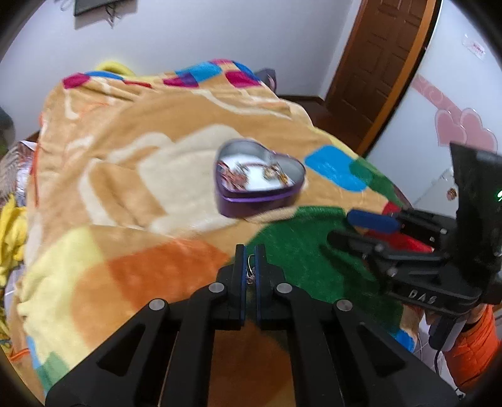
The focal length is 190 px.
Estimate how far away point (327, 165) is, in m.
0.271
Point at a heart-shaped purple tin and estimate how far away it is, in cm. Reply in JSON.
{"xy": [234, 204], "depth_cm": 17.3}
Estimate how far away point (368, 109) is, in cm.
143.5
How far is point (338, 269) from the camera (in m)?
0.163
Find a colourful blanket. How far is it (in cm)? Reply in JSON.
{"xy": [138, 212], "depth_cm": 16.9}
